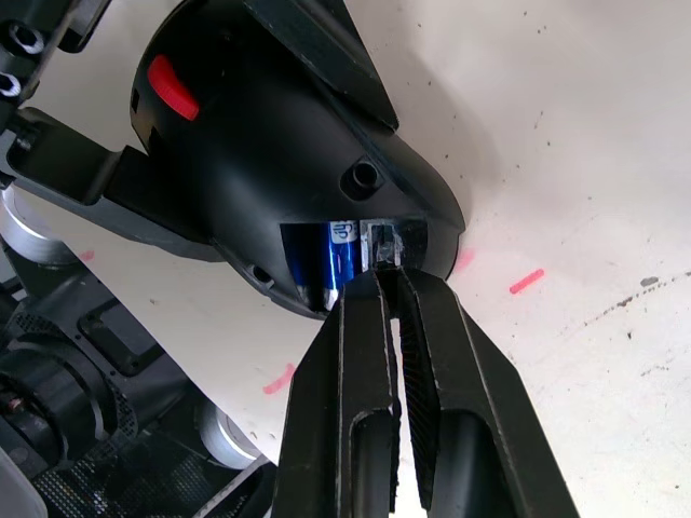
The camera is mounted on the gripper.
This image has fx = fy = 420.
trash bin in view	NO
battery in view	YES
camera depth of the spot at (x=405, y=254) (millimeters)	116
